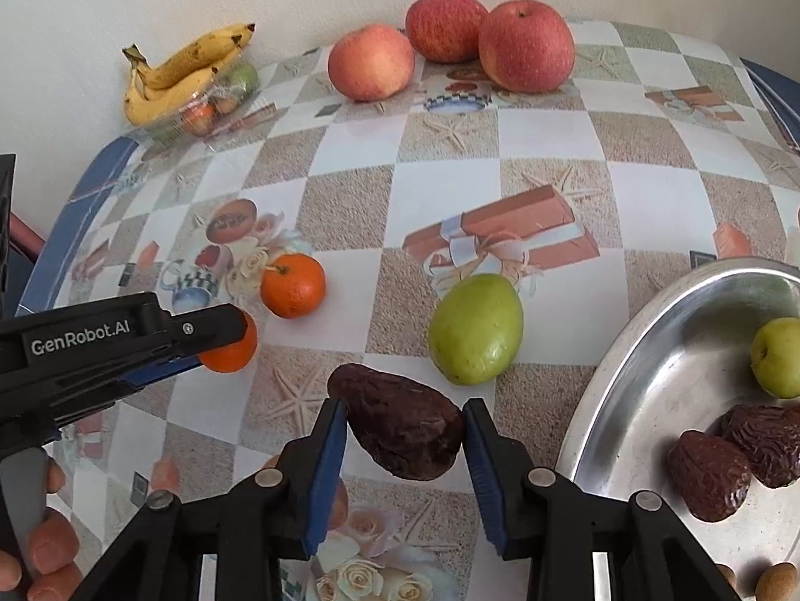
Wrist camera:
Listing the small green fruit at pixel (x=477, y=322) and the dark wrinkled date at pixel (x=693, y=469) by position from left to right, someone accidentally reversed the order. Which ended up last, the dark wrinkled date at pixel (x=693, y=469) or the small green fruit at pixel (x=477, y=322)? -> the small green fruit
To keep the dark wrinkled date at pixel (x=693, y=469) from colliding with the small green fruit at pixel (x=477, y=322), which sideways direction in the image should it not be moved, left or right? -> left
